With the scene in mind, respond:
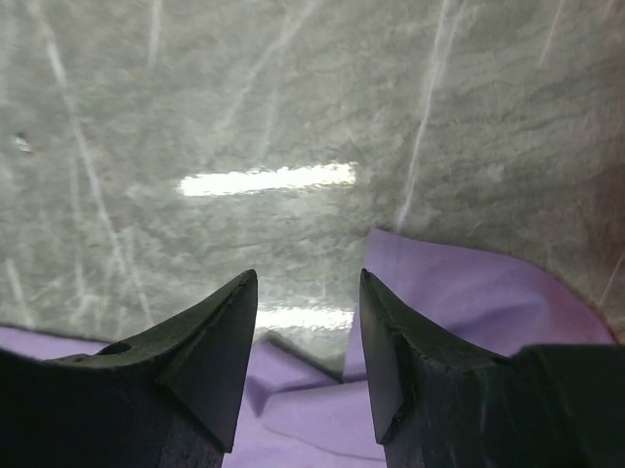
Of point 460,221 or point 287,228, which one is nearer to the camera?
point 460,221

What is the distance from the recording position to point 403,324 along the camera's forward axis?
9.1cm

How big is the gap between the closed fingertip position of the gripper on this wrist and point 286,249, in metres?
0.060

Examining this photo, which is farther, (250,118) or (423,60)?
(250,118)

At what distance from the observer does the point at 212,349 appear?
9.1 centimetres

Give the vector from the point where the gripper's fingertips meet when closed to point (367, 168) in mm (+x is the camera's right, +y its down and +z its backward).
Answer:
(28, -49, -37)

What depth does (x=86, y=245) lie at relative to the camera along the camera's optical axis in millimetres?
246

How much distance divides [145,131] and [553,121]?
0.206 metres

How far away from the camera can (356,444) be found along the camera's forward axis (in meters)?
0.219

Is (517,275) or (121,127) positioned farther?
(121,127)

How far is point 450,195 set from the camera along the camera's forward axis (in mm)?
178

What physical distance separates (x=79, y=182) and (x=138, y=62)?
3.35 inches

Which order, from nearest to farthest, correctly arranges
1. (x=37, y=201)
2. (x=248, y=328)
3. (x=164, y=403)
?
1. (x=164, y=403)
2. (x=248, y=328)
3. (x=37, y=201)

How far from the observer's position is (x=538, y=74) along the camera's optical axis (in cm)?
15.9

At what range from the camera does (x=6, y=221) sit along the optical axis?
26.2 centimetres

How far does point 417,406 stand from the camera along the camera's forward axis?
61 millimetres

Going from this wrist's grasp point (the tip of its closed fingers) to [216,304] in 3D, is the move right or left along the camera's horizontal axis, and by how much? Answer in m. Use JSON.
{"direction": "left", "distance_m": 0.023}

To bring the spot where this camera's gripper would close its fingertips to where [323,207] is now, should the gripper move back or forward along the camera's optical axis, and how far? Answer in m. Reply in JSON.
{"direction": "forward", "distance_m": 0.047}

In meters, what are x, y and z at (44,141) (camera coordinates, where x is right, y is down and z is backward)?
(-0.174, -0.057, -0.239)

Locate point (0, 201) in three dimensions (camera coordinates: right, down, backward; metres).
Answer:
(-0.219, -0.021, -0.260)

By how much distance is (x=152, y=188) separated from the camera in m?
0.223

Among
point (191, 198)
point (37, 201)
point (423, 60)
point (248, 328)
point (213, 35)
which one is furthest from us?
point (37, 201)

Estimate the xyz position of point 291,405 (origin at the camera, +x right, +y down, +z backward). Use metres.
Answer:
(-0.016, 0.098, -0.217)

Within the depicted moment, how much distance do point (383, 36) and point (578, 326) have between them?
15.7 centimetres

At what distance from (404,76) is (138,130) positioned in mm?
150

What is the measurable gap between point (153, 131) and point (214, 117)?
4.0 cm

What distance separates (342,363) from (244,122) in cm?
14.0
